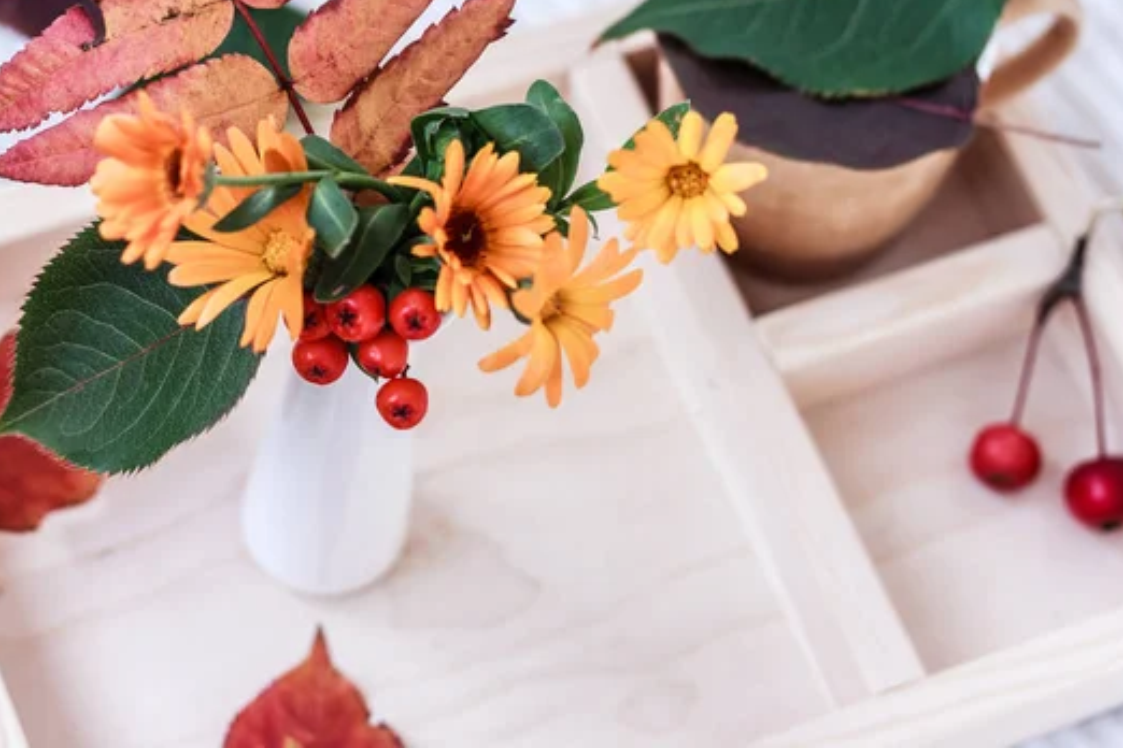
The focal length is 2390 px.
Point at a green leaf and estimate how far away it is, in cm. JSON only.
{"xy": [119, 362], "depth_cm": 59.5}
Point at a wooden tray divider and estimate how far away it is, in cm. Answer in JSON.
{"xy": [764, 448], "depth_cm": 77.3}
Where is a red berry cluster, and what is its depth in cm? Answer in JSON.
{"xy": [1020, 452], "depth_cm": 81.4}
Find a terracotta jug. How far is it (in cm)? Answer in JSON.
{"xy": [878, 200], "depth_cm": 79.5}
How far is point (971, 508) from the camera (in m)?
0.821
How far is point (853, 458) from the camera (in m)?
0.827
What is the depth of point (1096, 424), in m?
0.833
